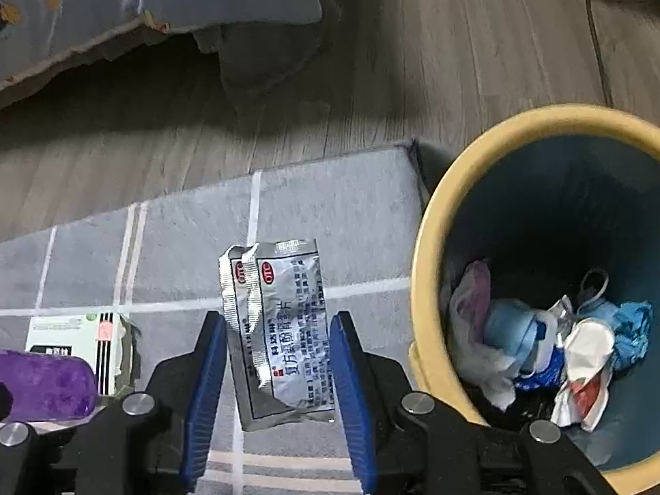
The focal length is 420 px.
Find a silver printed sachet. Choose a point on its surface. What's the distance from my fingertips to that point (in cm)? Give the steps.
Where the fingertips would meet: pixel (281, 341), depth ≈ 12.9 cm
Silver printed sachet: pixel (276, 324), depth ≈ 12.1 cm
Forward = object depth − fingertip depth = 12.1 − 12.9 = -0.8 cm
Right of the fingertips ≈ -0.2 cm
Down from the fingertips ≈ -0.7 cm
Distance = √(forward² + right² + down²) = √((-0.8)² + (-0.2)² + (-0.7)²) = 1.1 cm
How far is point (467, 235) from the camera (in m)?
0.297
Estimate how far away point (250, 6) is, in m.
0.527
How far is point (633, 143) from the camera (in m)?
0.218
